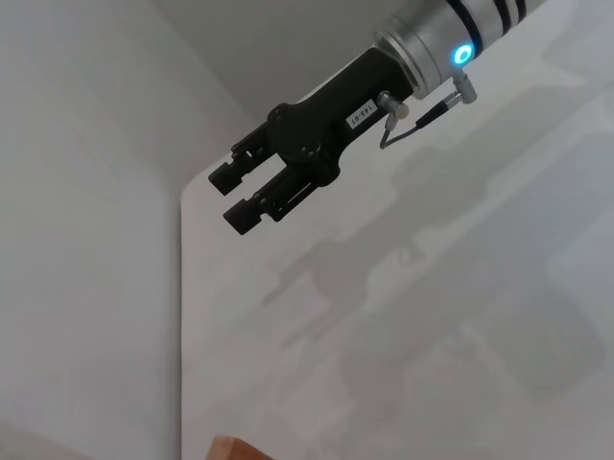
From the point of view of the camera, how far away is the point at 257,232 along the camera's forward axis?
624 mm

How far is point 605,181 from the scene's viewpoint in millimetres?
417

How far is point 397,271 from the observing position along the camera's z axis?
47.8 cm

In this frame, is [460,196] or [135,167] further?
[135,167]

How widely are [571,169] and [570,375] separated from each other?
6.39 inches

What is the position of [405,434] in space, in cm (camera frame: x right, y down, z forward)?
(7.0, 13.5, 39.4)

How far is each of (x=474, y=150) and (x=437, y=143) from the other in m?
0.042

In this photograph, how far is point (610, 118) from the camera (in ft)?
1.464

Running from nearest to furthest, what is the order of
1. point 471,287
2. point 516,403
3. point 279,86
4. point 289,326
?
point 516,403 → point 471,287 → point 289,326 → point 279,86

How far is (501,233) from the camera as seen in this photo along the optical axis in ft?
1.451

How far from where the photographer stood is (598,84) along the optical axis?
1.550 feet

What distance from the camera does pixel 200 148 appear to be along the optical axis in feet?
3.024

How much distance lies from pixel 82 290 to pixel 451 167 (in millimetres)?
341

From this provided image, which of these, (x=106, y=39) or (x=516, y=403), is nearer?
(x=516, y=403)

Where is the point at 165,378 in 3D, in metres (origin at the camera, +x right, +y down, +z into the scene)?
(-0.128, 0.139, 0.559)

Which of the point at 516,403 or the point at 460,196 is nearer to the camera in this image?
the point at 516,403

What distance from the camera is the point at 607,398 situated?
0.337 meters

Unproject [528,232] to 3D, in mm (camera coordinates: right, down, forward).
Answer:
(166, 0, 429)

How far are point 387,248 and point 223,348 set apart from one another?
0.180 m

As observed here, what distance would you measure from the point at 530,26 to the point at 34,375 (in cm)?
52.8

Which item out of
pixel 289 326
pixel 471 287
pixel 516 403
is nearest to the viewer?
pixel 516 403

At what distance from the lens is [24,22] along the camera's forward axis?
63.7 cm

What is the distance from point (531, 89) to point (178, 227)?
1.417 feet
